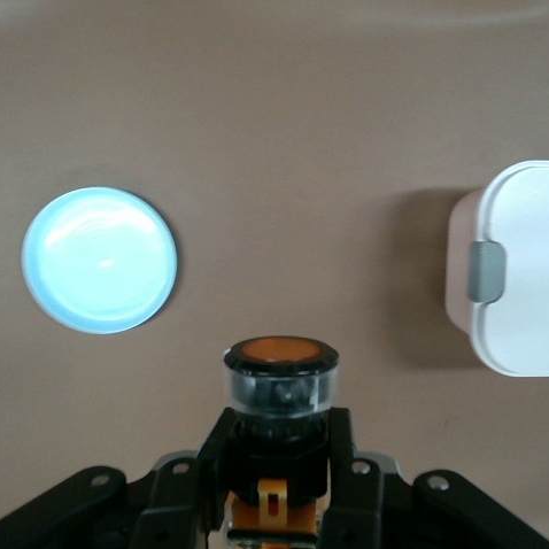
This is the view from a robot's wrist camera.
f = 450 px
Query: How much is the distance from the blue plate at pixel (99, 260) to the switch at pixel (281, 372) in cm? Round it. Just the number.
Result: 52
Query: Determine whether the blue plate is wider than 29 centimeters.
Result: no
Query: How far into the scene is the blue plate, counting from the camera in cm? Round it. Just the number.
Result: 57
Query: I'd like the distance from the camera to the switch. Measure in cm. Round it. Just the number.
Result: 13
